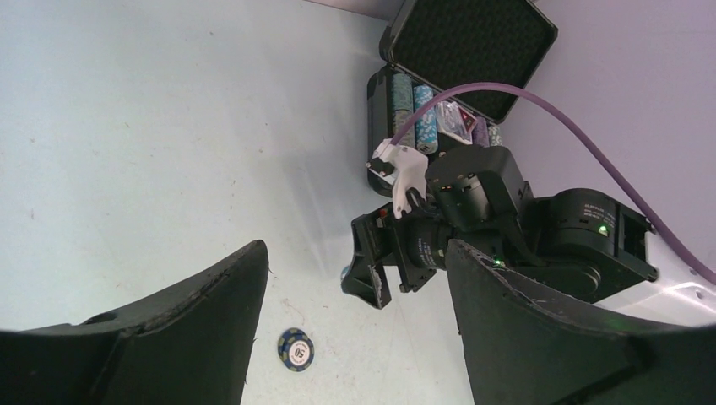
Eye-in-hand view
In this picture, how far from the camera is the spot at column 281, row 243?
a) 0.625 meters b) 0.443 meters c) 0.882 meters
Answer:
b) 0.443 meters
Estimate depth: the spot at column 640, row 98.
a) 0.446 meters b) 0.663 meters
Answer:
b) 0.663 meters
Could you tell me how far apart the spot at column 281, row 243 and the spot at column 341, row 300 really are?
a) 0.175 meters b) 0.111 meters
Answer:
b) 0.111 meters
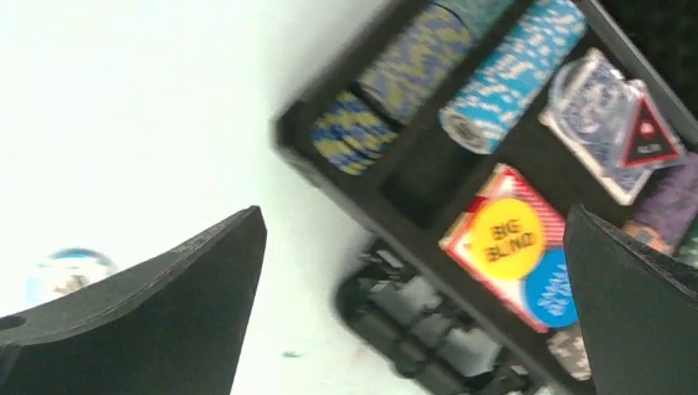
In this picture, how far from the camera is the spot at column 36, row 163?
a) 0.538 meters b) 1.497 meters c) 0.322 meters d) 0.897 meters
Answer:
c) 0.322 meters
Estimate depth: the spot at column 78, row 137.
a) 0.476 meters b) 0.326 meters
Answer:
b) 0.326 meters
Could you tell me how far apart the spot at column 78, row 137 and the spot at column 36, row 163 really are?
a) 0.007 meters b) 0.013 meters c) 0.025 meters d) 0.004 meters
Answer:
c) 0.025 meters
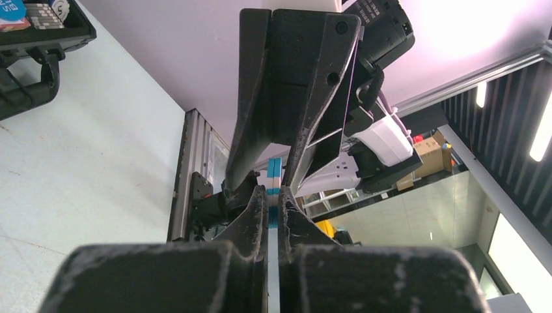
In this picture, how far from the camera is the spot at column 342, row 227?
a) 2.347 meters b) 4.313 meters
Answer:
b) 4.313 meters
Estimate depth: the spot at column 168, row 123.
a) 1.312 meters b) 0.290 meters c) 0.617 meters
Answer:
c) 0.617 meters
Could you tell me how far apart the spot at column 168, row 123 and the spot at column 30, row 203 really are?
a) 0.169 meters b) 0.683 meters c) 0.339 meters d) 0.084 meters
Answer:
c) 0.339 meters
